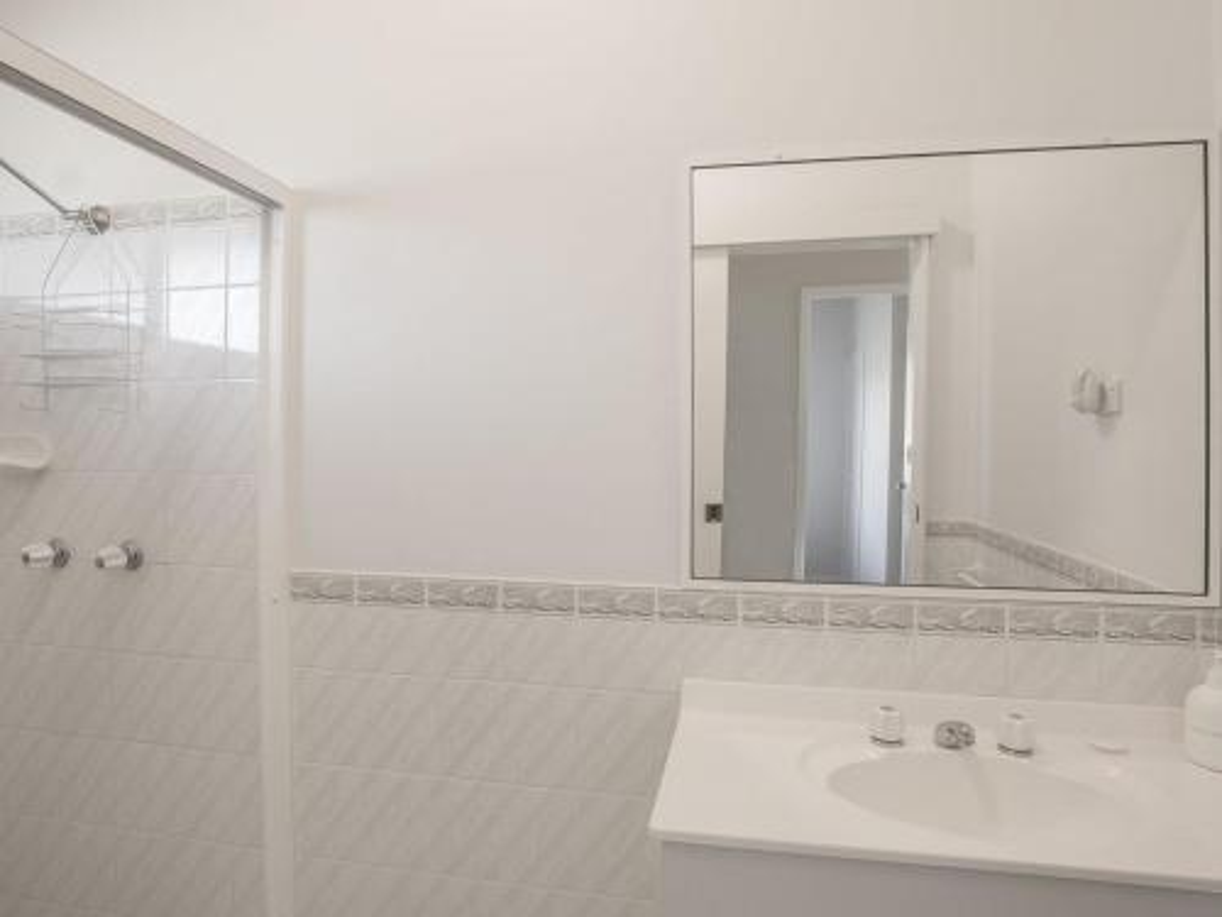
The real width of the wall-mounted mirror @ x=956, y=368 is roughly 0.86 metres.
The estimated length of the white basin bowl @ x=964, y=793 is 0.43 metres.
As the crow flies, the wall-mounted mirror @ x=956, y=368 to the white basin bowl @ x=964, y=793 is 0.68 metres.
